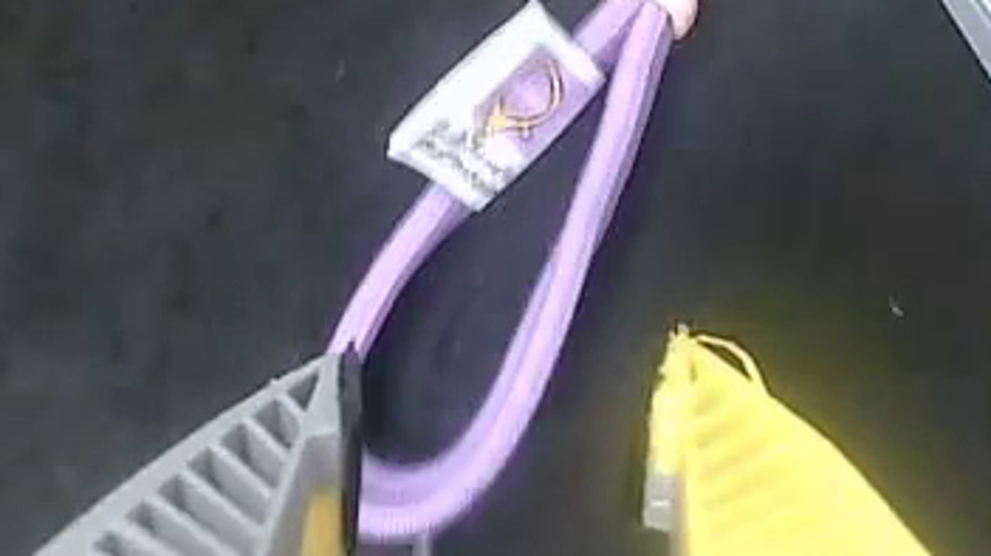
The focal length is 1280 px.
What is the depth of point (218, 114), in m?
0.208
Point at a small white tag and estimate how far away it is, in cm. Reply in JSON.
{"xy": [523, 83], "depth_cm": 19.7}
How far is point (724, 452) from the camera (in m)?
0.118
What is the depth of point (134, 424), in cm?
20.7
